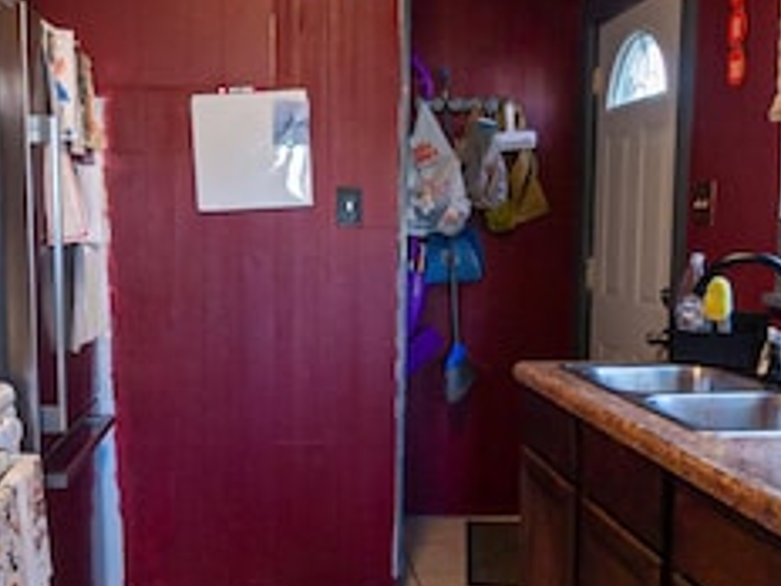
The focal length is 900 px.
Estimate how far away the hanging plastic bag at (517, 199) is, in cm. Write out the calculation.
Edges: (514, 152), (513, 231)
Physical span ≈ 31.2 cm
Span in pixels = √((514 − 513)² + (231 − 152)²) = 79 px
Distance from the camera = focal length × physical span ÷ span in pixels = 900 × 31.2 ÷ 79 = 355.4 cm
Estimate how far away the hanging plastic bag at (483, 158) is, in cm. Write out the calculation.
Edges: (473, 119), (492, 207)
Physical span ≈ 34.6 cm
Span in pixels = √((492 − 473)² + (207 − 119)²) = 90 px
Distance from the camera = focal length × physical span ÷ span in pixels = 900 × 34.6 ÷ 90 = 346.0 cm
